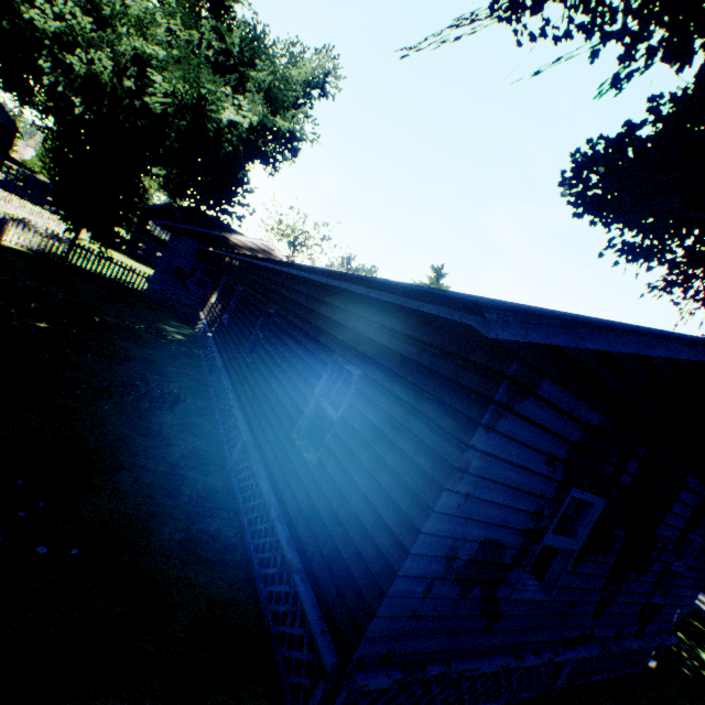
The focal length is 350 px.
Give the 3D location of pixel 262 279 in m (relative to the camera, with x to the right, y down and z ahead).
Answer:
(-3.02, -2.46, 11.85)

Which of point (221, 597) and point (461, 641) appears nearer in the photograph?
point (461, 641)

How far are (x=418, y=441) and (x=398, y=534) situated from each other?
3.06 feet

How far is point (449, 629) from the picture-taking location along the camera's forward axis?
4.00 meters

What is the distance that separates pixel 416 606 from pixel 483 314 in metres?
3.21

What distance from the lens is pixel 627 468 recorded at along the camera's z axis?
486cm

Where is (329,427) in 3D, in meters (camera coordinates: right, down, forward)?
(-0.71, 2.38, 11.12)

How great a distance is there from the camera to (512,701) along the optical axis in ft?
18.1

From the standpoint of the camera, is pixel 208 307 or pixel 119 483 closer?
pixel 119 483

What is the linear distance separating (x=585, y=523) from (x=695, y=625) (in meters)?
16.1

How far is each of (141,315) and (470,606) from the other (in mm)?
18142

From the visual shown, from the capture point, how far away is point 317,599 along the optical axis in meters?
4.03

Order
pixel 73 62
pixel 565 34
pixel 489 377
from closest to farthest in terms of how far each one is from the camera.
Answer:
pixel 489 377 < pixel 565 34 < pixel 73 62

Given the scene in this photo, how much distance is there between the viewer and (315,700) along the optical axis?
3.52 m

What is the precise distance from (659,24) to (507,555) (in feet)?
32.0

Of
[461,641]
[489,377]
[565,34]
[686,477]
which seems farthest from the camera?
[686,477]

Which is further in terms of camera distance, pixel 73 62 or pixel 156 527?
pixel 73 62

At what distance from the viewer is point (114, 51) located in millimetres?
28406

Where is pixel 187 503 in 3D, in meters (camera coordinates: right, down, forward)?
(-2.89, 2.66, 6.19)

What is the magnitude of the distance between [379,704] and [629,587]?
5155 mm

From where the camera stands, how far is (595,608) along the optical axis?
19.0 ft

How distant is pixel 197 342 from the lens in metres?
17.7

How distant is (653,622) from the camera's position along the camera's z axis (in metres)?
7.53
